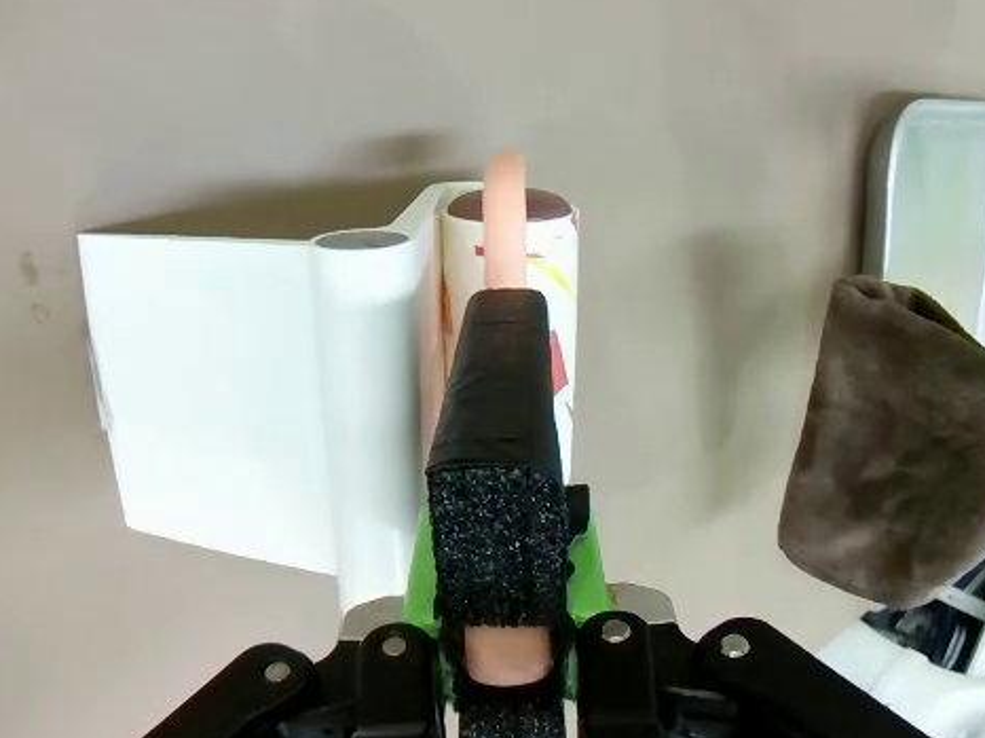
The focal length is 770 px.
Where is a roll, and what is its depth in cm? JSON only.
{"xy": [366, 269], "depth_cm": 17.5}
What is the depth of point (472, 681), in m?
0.104
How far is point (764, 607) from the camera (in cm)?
48.9
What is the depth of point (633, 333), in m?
0.349
